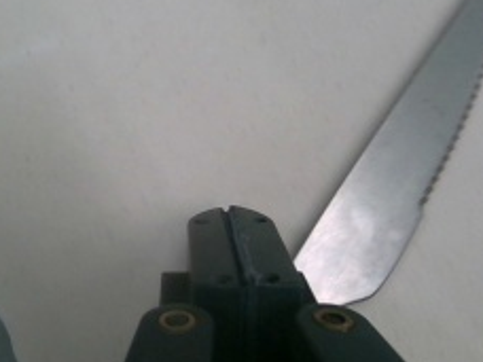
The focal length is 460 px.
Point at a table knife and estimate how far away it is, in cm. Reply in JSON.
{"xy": [397, 176], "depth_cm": 11.5}
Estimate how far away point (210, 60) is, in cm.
12.3
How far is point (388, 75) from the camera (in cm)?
12.0
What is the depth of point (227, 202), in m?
0.12
